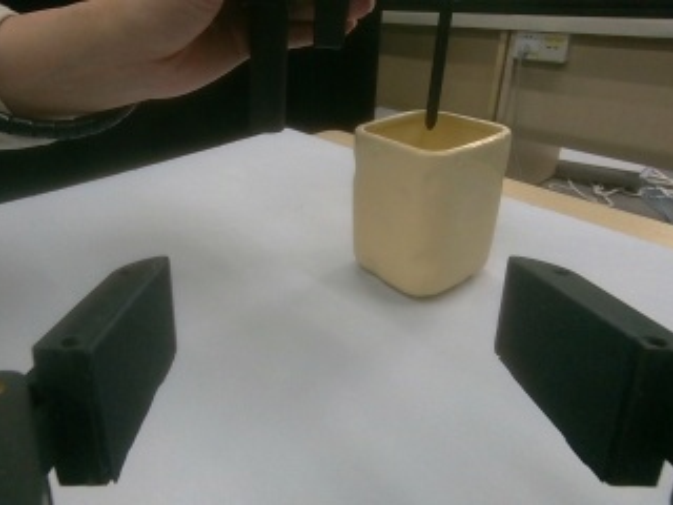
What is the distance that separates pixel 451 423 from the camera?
0.242 m

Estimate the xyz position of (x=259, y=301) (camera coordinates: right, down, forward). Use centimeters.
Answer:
(-5.6, 3.6, 33.0)

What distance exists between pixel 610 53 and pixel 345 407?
1.524 metres

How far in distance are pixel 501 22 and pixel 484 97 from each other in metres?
0.249

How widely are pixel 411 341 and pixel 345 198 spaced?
22.4 centimetres

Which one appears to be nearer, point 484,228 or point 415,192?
point 415,192

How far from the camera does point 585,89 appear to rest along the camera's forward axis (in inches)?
57.55

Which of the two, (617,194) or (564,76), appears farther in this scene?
(617,194)

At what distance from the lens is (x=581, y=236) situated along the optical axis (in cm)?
41.6

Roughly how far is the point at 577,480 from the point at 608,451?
0.168 meters

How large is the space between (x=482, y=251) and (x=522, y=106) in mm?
1443

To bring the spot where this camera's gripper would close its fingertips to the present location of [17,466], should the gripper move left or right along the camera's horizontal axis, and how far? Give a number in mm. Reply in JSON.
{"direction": "left", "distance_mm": 31}

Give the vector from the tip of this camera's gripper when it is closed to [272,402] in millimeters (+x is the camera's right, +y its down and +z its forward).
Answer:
(-34, 77, 139)

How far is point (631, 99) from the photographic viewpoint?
4.602 feet

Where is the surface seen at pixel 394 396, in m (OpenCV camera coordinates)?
(0.031, 0.080, 0.257)

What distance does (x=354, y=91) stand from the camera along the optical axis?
1.316m

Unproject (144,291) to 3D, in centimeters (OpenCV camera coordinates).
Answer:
(-3.4, 0.7, 7.8)

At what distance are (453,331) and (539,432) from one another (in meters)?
0.081

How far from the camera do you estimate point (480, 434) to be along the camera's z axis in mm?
237

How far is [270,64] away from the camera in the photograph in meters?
0.279

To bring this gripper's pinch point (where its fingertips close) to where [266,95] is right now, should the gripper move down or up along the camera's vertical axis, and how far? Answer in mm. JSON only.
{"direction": "up", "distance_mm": 106}

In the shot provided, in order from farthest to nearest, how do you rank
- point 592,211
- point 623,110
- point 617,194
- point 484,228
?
point 617,194 > point 623,110 > point 592,211 > point 484,228

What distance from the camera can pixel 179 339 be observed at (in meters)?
0.296

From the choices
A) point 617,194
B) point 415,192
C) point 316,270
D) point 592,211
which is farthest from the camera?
point 617,194

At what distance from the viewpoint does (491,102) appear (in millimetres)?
1657

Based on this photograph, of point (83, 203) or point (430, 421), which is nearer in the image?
point (430, 421)

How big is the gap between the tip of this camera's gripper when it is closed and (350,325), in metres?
0.201
